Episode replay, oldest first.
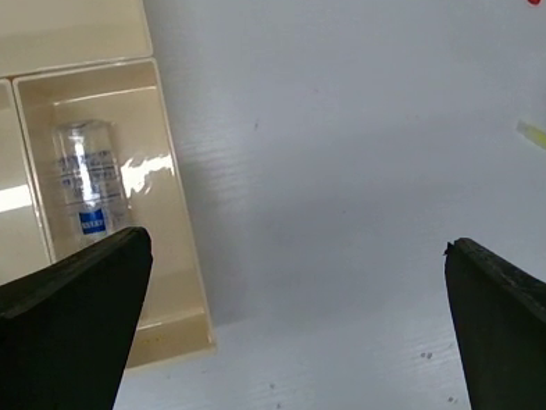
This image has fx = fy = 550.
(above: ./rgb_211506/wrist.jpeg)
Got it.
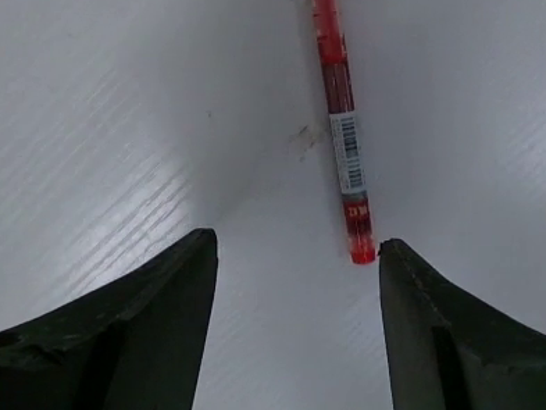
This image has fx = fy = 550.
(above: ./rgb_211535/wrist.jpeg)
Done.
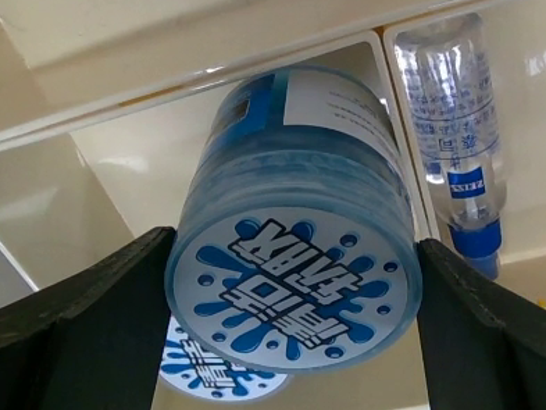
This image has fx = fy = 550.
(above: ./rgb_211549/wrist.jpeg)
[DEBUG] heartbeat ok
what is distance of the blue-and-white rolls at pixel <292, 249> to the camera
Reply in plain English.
The depth of the blue-and-white rolls at pixel <292, 249> is 0.12 m.
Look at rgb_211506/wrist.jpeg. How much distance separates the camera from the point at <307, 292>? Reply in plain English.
The camera is separated from the point at <307, 292> by 0.39 m.
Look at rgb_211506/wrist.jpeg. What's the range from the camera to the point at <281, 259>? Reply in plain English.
Along the camera's viewing axis, the point at <281, 259> is 0.39 m out.
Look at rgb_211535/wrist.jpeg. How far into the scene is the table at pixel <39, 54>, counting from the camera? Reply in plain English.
From where the picture was taken, the table at pixel <39, 54> is about 0.19 m away.
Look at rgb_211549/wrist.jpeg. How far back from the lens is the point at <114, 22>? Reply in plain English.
The distance from the camera to the point at <114, 22> is 0.22 m.
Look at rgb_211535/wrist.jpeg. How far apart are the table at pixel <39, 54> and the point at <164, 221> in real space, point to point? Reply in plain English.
Going straight from the table at pixel <39, 54> to the point at <164, 221> covers 0.07 m.
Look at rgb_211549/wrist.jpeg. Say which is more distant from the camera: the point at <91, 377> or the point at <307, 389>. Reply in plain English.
Comparing the point at <91, 377> with the point at <307, 389>, the object at greater depth is the point at <307, 389>.
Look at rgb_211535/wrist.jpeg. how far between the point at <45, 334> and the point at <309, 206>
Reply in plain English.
The distance from the point at <45, 334> to the point at <309, 206> is 0.14 m.
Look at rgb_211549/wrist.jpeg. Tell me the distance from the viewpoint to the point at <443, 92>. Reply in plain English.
The point at <443, 92> appears at a camera distance of 0.20 m.
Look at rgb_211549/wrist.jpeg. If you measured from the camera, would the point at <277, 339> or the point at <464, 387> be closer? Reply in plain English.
The nearer to the camera, of the point at <277, 339> and the point at <464, 387>, is the point at <464, 387>.
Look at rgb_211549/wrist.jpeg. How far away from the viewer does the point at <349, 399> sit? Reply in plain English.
The point at <349, 399> lies at roughly 0.25 m from the camera.
